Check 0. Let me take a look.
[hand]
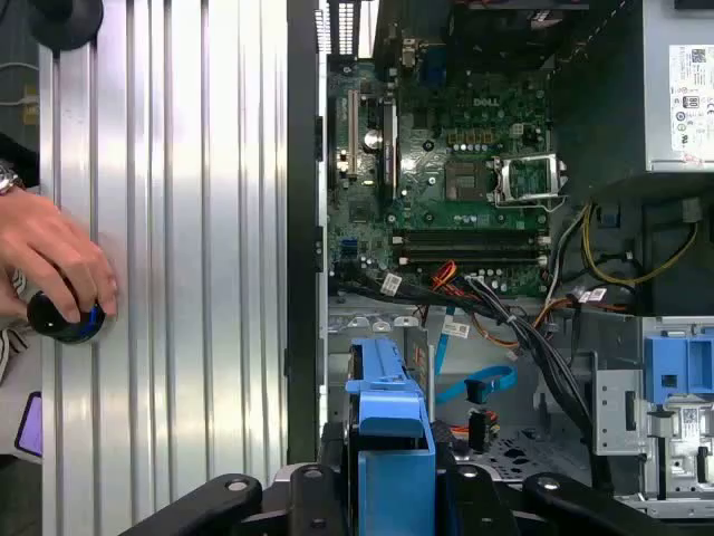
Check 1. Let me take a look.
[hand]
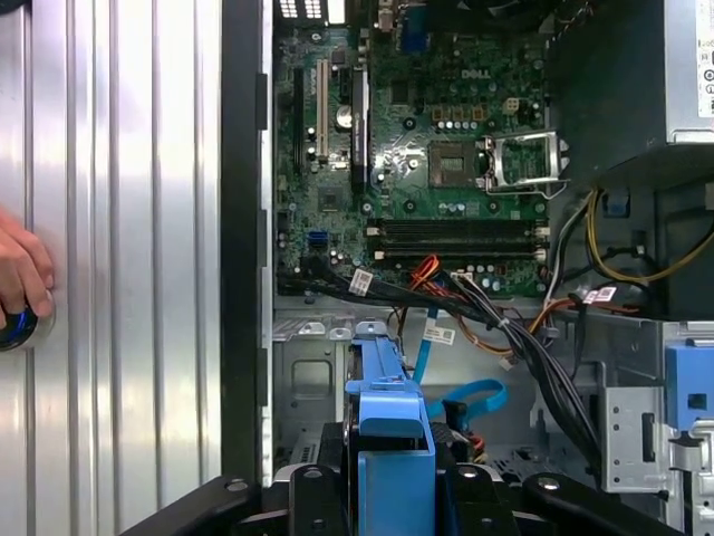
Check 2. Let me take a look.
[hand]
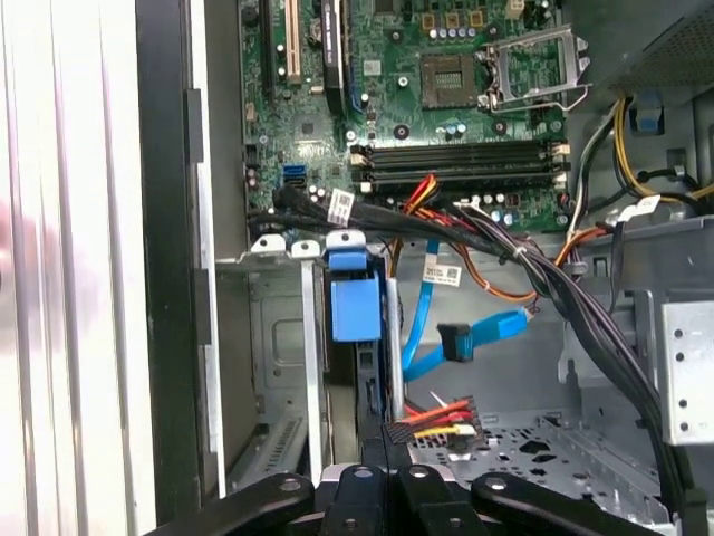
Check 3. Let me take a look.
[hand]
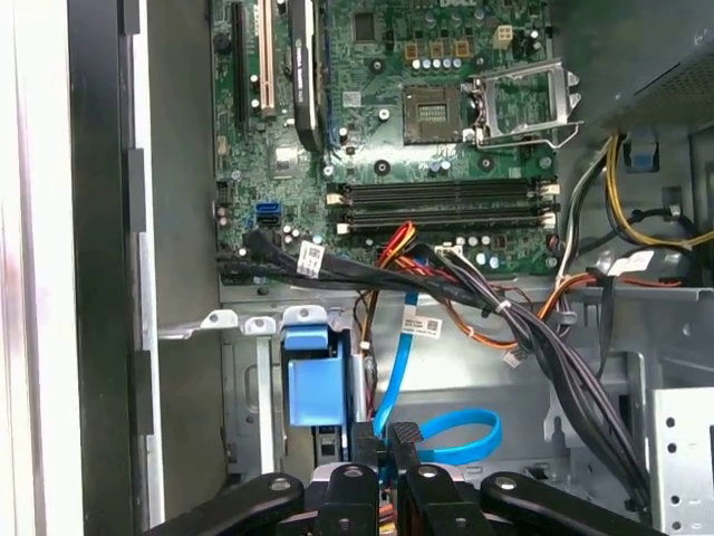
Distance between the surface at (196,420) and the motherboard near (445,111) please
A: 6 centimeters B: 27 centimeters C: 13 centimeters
B
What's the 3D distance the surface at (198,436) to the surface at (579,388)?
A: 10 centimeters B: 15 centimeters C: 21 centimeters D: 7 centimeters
C
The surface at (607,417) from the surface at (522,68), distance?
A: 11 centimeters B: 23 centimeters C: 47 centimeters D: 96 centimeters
B
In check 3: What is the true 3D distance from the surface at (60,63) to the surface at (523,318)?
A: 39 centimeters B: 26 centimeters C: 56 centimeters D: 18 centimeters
A
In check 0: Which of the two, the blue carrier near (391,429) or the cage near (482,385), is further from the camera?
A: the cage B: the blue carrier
A
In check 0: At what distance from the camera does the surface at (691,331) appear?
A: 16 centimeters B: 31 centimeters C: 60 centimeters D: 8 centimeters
B
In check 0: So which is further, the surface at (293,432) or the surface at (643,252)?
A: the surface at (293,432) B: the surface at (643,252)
B
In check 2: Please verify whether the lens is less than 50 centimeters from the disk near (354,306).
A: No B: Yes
B
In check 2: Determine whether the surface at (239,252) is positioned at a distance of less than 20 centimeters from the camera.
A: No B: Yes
A
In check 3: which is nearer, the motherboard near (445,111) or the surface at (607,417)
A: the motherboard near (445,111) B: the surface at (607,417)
B
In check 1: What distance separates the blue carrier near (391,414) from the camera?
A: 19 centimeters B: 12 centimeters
B
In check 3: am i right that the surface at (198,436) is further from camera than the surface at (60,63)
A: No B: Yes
A
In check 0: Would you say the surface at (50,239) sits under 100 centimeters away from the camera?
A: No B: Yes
B
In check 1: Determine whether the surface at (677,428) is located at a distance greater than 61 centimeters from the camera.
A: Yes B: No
B
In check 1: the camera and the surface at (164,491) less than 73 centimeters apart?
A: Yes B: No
A
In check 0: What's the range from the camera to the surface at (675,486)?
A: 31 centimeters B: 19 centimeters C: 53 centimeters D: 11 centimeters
A
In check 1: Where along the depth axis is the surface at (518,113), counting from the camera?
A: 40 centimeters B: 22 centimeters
A
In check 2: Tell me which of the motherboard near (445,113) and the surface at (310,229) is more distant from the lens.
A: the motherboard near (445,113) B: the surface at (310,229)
A
